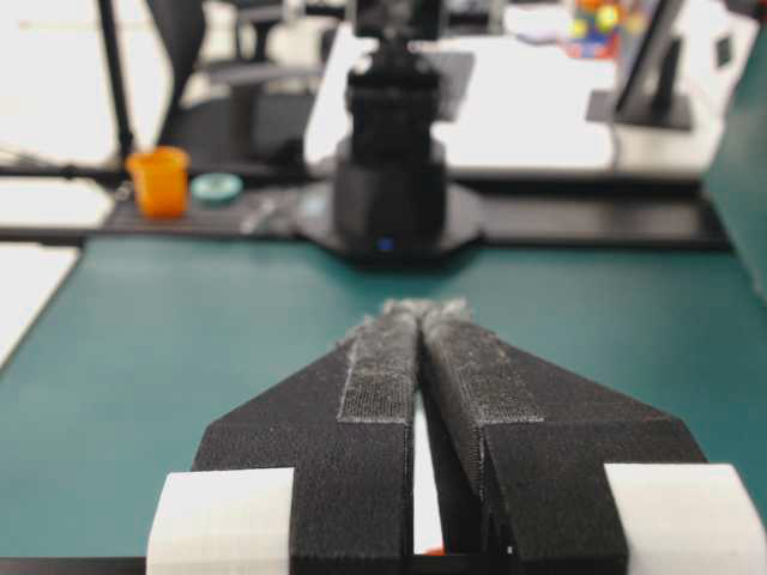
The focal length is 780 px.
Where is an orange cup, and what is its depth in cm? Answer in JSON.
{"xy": [158, 173], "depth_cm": 79.4}
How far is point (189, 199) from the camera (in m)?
0.855
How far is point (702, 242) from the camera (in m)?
0.816
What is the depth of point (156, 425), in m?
0.563
